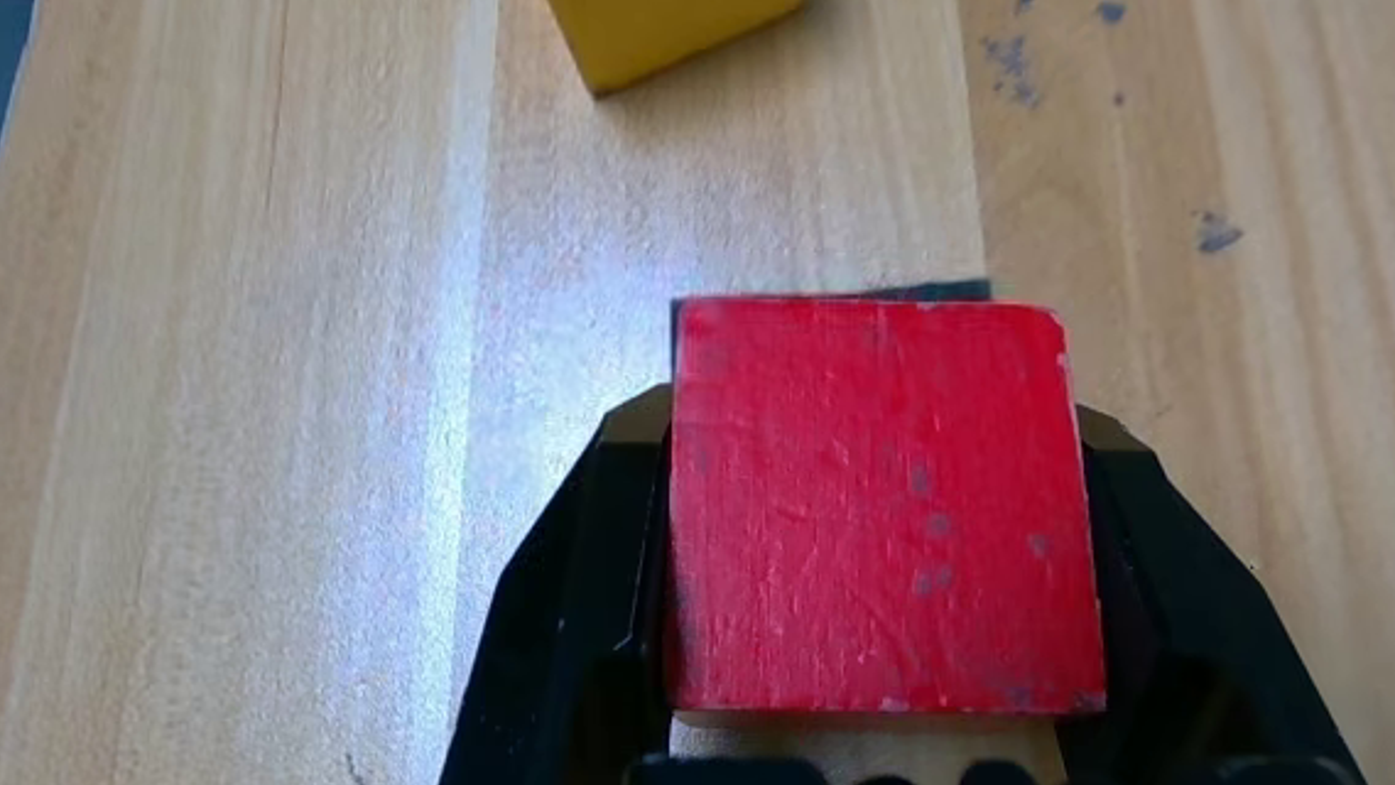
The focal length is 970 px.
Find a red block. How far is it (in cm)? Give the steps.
Pixel: (876, 501)
Edges: (670, 505), (1087, 505)
Size in pixels = 1087 - 670 = 417 px
True size ≈ 4.5 cm
Depth = focal length · true size / size in pixels = 970 · 4.5 / 417 = 10.5 cm
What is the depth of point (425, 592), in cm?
14.5
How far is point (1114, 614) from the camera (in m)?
0.099
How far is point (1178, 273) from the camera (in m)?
0.147
